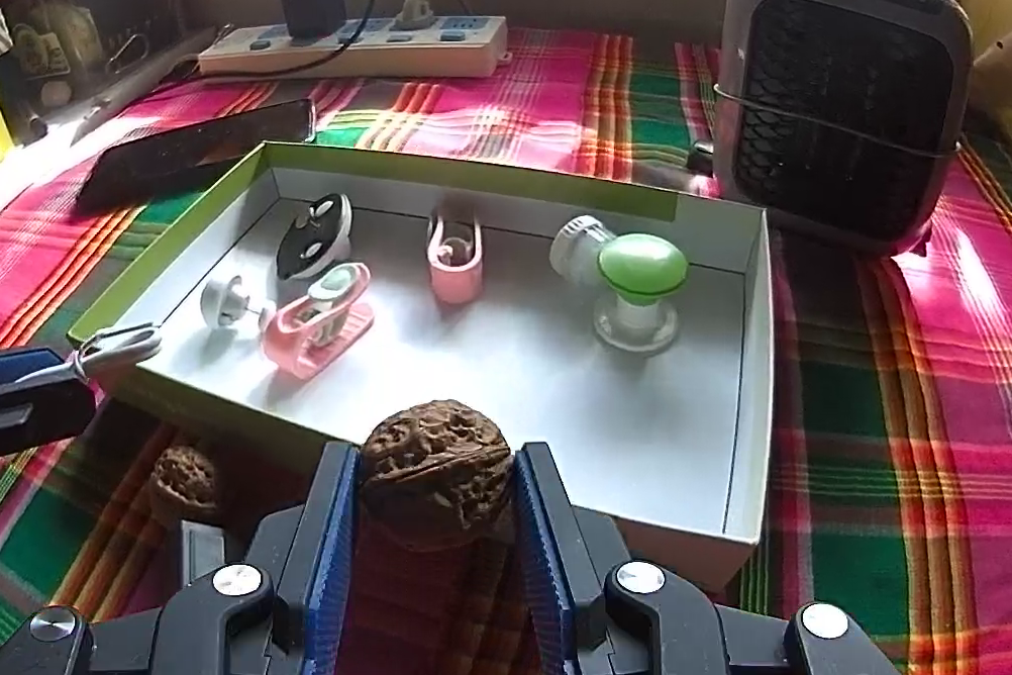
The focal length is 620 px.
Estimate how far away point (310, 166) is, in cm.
30.0
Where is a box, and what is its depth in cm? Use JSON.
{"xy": [662, 440], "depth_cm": 19.4}
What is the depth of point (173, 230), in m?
0.254
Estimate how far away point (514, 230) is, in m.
0.278
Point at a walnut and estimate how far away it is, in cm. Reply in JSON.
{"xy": [436, 467], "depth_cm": 10.7}
